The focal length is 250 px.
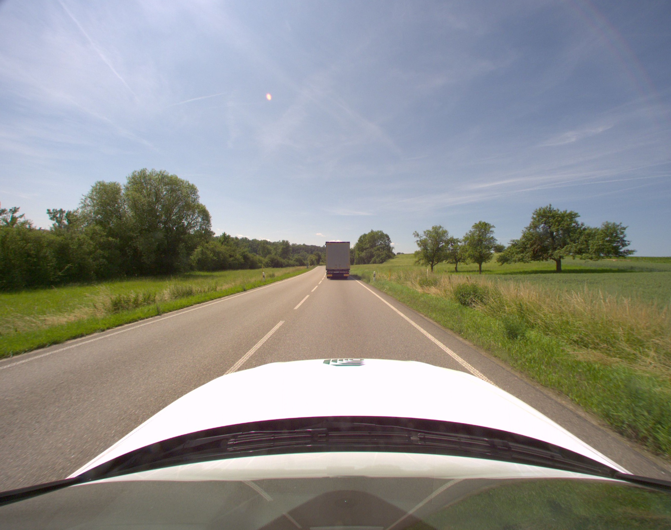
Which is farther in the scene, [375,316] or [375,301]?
[375,301]

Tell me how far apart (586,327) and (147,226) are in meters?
38.6

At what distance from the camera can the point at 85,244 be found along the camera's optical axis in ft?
81.1

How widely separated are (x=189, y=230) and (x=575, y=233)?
173ft

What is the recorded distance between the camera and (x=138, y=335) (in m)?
5.51

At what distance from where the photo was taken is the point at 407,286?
14.6 meters

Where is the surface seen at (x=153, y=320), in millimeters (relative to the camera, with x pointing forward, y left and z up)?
(7254, 5392, -1616)

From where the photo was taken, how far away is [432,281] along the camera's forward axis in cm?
1284

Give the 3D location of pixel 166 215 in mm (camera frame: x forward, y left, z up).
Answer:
(36156, 25021, 6840)

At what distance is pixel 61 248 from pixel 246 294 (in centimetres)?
2345

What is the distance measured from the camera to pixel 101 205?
29.4 metres

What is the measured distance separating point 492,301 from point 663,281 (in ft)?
57.0

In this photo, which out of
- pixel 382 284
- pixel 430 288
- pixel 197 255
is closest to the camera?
pixel 430 288

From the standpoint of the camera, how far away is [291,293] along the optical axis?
13.6 metres

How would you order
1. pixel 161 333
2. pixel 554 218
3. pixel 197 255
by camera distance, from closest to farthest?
pixel 161 333, pixel 554 218, pixel 197 255

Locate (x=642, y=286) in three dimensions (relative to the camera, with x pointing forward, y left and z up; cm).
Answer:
(1439, -1735, -130)

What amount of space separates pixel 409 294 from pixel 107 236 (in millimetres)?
34151

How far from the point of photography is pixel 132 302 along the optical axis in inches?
373

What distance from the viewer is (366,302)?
10.1 m

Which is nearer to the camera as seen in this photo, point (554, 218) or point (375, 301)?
point (375, 301)

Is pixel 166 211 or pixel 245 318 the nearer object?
pixel 245 318

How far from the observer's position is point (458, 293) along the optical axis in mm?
9016

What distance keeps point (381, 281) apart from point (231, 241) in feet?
230
